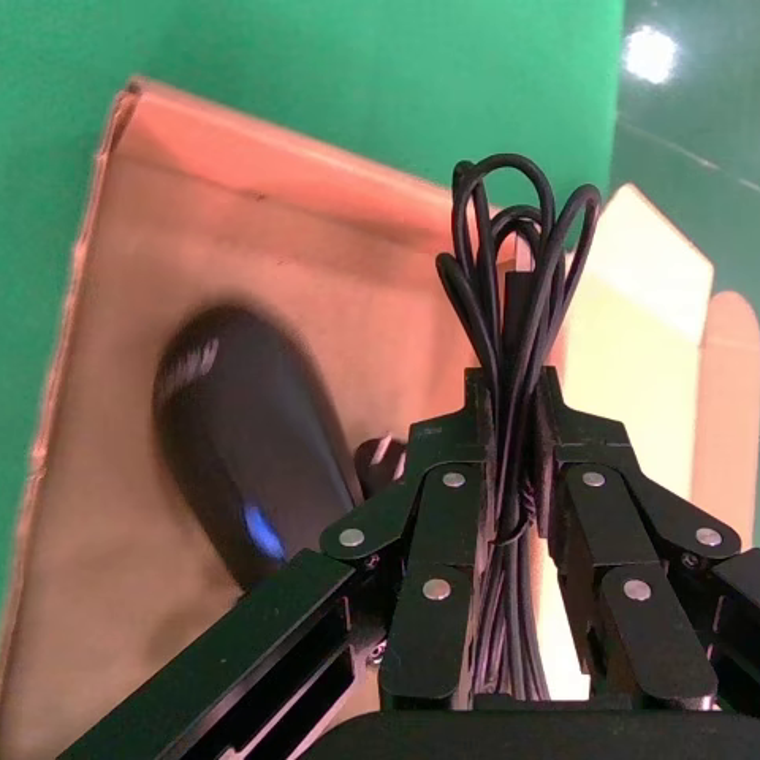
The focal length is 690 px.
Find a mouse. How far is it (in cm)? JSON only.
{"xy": [258, 463], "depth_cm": 24.1}
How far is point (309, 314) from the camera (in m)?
0.281
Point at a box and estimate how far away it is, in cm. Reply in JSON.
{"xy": [236, 214], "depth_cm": 26.6}
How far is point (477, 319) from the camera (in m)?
0.144
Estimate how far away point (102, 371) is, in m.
0.235
